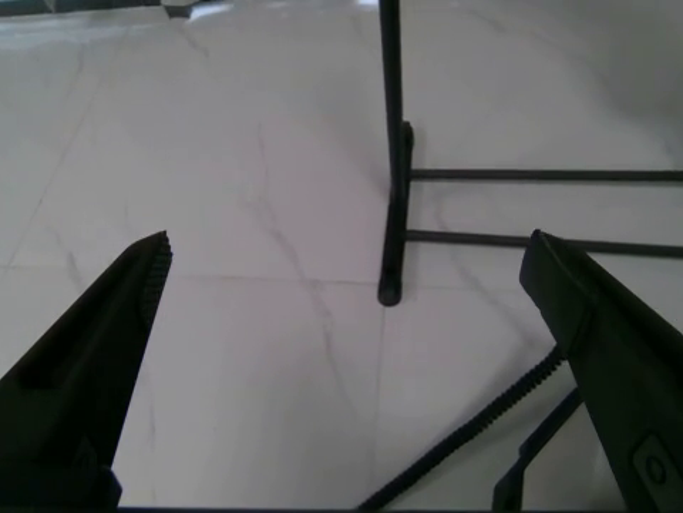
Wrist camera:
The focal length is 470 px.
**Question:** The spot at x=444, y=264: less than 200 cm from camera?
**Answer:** Yes

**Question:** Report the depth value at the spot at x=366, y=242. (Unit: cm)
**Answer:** Approx. 87 cm

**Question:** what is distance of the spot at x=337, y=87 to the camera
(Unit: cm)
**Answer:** Approx. 110 cm

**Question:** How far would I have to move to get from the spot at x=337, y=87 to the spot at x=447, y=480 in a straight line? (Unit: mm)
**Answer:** Approx. 852 mm

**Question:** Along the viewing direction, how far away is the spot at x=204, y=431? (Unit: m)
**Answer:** Approx. 0.73 m

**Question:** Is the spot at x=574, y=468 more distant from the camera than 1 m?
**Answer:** No

